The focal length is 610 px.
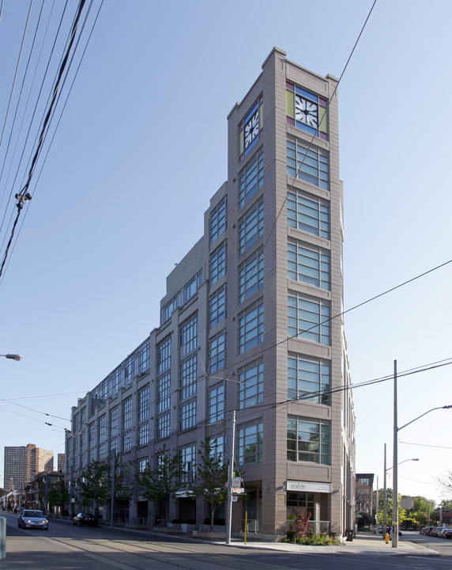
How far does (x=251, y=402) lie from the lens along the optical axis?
152ft

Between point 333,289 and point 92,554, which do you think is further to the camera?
point 333,289

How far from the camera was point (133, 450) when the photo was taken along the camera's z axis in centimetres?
7981

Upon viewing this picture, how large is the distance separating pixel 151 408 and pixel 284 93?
41108 millimetres

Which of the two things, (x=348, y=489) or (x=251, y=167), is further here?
(x=348, y=489)

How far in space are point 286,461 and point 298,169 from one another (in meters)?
22.0

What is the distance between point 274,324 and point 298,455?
928 cm

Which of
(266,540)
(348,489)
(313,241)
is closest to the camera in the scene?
(266,540)

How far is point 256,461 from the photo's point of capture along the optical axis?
4416 cm

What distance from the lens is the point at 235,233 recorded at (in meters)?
53.4

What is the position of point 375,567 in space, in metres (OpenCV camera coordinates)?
(5.34, 10.04, 21.78)

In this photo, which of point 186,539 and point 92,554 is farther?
point 186,539

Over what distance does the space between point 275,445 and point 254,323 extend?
10.1 meters

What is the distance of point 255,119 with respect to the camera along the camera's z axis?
52.2 metres

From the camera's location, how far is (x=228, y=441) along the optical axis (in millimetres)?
49000

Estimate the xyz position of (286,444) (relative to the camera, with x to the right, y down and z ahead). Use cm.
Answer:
(416, 1096, 4206)

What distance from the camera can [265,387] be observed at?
44.1 meters

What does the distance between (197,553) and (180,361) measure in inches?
1532

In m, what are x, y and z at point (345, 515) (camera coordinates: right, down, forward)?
(11.19, 21.53, 57.12)

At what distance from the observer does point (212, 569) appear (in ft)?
62.4

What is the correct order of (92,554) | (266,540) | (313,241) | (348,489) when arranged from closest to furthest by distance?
(92,554) → (266,540) → (313,241) → (348,489)

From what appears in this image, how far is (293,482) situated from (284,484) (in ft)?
2.18

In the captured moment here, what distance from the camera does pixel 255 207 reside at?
50.1 meters
